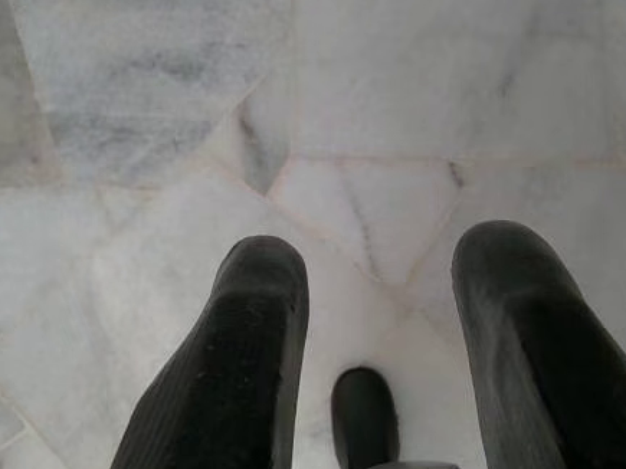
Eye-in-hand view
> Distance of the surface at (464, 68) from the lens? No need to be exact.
The camera is 70 centimeters from the surface at (464, 68).
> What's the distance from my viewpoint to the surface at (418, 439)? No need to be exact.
Maybe 64 centimeters.
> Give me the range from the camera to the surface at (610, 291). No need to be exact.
That's 66 centimeters.
